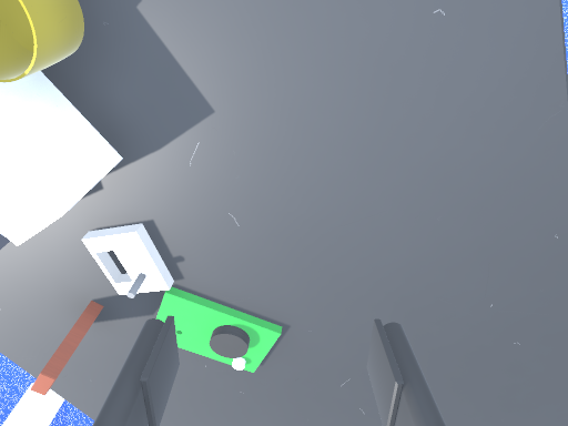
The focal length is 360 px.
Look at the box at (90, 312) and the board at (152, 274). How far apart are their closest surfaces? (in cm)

About 4.5 cm.

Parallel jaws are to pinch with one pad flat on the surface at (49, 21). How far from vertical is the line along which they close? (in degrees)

About 89°.

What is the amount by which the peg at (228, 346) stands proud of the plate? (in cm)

About 1.1 cm.

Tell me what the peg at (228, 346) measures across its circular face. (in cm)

About 4.0 cm.

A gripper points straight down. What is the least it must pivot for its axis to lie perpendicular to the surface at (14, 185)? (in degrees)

About 0°.

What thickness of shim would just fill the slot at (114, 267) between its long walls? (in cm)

About 1.8 cm.

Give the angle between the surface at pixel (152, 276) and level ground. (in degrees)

About 0°.

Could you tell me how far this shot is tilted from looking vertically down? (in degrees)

About 35°.

